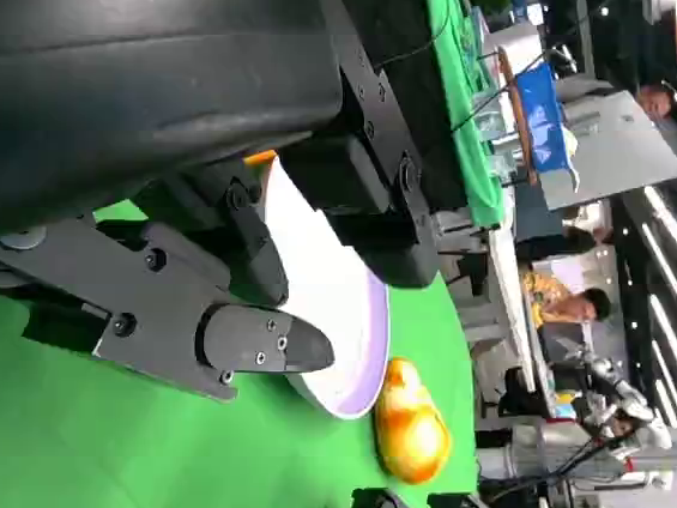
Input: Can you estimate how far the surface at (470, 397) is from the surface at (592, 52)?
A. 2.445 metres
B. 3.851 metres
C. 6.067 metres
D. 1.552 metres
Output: C.
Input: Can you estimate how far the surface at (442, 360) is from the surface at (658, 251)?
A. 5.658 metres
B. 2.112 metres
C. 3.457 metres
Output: A.
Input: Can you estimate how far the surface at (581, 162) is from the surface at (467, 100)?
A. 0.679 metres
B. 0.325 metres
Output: A.
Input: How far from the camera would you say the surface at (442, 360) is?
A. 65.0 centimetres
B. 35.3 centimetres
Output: A.
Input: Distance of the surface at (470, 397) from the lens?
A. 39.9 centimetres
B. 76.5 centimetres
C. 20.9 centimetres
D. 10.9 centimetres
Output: B.
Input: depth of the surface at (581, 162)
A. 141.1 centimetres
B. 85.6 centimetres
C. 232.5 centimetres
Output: A.
